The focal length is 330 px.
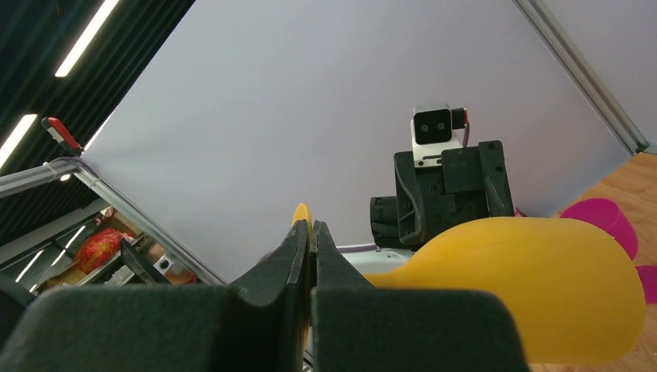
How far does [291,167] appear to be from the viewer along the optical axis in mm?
843

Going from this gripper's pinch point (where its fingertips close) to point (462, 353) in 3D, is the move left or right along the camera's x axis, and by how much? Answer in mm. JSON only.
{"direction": "right", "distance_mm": 18}

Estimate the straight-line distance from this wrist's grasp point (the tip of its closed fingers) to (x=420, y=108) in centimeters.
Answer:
28.7

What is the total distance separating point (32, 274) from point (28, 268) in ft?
0.30

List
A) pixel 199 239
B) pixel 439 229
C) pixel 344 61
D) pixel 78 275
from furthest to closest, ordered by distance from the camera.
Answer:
pixel 78 275 > pixel 199 239 > pixel 344 61 > pixel 439 229

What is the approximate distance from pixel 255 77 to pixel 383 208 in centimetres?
49.6

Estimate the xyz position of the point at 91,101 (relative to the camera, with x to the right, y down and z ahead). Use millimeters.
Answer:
(-2020, -707, 2841)

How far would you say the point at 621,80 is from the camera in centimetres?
65.9

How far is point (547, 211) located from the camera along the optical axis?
0.84 meters

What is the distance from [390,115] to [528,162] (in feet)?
1.17

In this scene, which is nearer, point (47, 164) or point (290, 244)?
point (290, 244)

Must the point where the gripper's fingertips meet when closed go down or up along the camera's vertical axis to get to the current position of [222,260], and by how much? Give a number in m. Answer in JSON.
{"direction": "down", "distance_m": 0.194}

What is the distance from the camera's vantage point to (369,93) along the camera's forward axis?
2.546 ft

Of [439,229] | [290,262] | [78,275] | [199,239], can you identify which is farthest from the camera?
[78,275]

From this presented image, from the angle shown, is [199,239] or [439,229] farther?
[199,239]

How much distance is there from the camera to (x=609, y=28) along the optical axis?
58.4 cm

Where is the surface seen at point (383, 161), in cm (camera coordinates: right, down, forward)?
(14.4, -5.5, 82.5)

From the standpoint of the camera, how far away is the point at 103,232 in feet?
13.46

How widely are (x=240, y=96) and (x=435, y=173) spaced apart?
565 millimetres

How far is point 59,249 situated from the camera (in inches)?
158.21

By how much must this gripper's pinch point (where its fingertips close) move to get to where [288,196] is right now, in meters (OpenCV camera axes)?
(-0.090, 0.013, 0.718)

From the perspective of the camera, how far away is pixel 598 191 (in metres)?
0.74

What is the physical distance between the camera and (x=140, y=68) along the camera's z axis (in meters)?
3.04

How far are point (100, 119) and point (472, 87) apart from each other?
343.6 cm

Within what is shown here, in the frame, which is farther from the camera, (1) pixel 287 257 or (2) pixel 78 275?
(2) pixel 78 275

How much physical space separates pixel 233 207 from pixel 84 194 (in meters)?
4.39

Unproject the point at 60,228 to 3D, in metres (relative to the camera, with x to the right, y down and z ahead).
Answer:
(-3.238, 0.540, 4.032)
